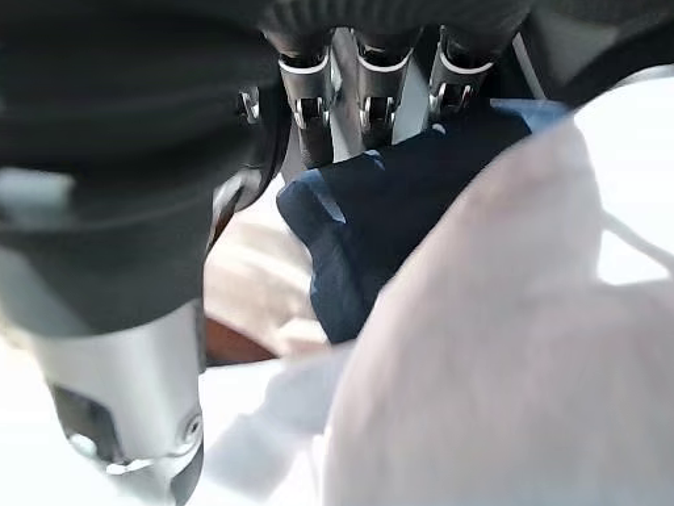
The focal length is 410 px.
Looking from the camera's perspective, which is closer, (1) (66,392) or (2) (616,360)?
(1) (66,392)

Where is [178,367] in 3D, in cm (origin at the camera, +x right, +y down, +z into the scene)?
(-3.0, 2.2, 7.8)

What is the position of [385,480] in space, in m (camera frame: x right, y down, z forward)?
(0.012, 0.057, 0.104)

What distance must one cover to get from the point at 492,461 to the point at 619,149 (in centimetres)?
9.6

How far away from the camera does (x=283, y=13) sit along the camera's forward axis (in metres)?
0.07

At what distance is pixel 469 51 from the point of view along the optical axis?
0.11m

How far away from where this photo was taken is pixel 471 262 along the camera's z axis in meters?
0.12

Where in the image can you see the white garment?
(541, 363)

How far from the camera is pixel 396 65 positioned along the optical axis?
0.422ft

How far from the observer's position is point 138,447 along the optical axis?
82mm

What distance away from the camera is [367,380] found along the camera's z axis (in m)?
0.11

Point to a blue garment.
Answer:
[376, 225]

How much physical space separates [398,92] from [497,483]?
0.12 meters

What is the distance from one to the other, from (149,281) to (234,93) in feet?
0.10

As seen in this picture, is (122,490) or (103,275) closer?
(103,275)

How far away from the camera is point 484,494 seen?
3.91 inches

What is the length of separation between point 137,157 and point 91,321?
0.095 feet

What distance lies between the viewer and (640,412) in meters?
0.10

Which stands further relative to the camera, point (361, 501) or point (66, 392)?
point (361, 501)
